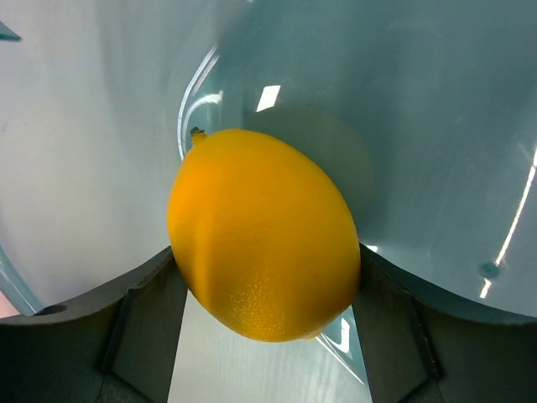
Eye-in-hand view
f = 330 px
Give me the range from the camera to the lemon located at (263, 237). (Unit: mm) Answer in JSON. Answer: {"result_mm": 106}
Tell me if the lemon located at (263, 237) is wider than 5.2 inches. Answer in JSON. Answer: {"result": false}
